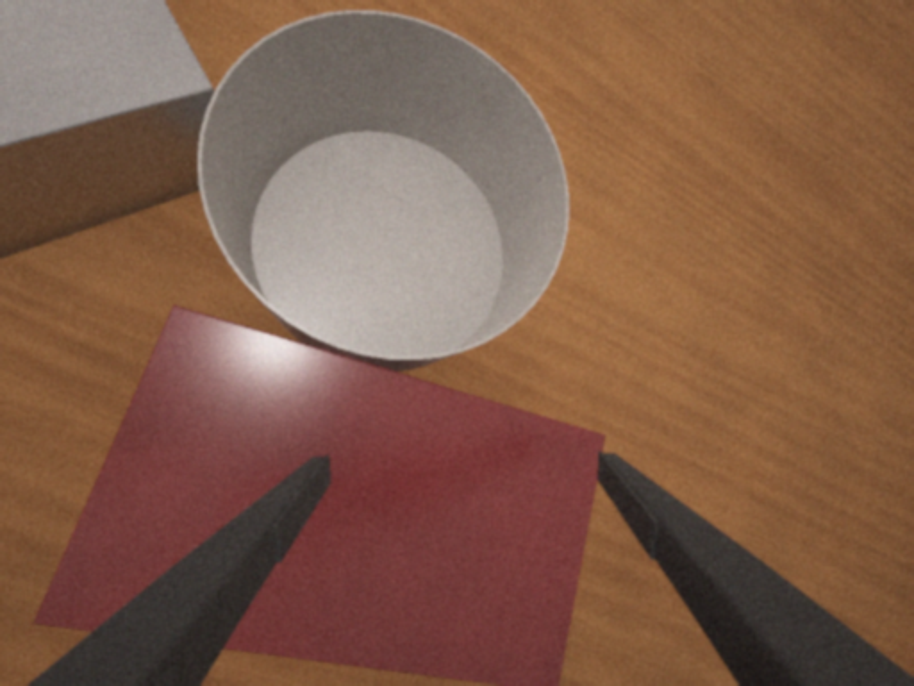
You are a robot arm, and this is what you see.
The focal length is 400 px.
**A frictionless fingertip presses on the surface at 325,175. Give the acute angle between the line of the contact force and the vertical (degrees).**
0 deg

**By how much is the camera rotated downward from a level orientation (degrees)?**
73 deg

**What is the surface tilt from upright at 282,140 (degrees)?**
0 deg

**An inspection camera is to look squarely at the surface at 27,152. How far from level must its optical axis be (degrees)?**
0 deg

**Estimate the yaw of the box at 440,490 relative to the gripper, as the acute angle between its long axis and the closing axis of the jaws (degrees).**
17 deg

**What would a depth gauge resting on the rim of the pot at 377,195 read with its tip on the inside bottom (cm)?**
7.8 cm

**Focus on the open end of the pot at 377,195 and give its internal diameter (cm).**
14.7 cm

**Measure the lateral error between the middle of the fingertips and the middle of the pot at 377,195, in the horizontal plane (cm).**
11.7 cm

